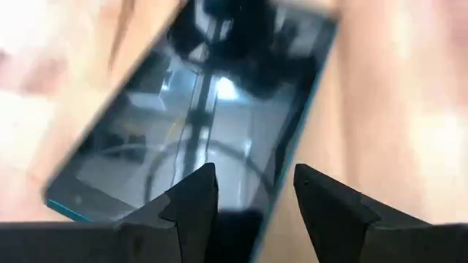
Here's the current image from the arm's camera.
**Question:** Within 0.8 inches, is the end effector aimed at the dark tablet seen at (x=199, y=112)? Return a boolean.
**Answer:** False

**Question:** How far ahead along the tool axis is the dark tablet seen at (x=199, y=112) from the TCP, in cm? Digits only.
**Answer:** 5.0

